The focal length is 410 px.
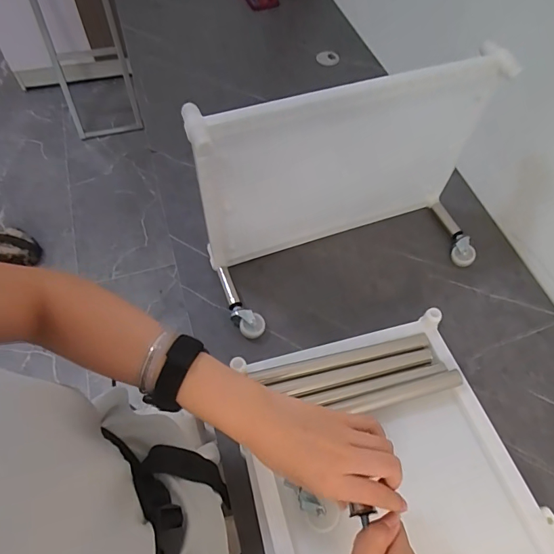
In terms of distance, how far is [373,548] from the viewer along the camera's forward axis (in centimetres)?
30.2

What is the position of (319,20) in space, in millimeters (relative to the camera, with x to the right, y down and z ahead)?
(115, -697, 1113)

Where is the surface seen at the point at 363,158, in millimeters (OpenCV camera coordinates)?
(128, -176, 605)

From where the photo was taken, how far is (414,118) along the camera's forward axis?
1.877 feet

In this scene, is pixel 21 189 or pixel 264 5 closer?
pixel 264 5

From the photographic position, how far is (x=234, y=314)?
0.64 meters

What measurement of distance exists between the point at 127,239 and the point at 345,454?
1434 mm

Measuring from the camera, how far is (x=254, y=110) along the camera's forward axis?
0.48 m

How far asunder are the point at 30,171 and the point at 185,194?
4.092ft

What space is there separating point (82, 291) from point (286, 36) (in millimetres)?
1072

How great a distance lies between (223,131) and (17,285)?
271 mm

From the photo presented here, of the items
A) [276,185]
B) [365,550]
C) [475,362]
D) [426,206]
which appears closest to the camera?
[365,550]

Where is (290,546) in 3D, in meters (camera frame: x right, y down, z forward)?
(0.015, 0.292, 0.444)

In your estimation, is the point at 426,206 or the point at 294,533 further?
the point at 426,206

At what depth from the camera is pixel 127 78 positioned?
1.91 metres

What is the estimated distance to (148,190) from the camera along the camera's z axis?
5.461ft

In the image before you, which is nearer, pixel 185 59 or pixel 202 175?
pixel 202 175

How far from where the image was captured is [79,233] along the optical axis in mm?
1595

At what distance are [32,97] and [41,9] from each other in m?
0.42

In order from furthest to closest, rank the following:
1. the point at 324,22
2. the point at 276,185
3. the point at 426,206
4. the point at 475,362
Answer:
the point at 324,22 → the point at 426,206 → the point at 475,362 → the point at 276,185

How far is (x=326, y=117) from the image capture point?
0.52 metres

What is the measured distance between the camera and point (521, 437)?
587mm

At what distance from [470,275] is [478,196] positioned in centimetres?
17.9
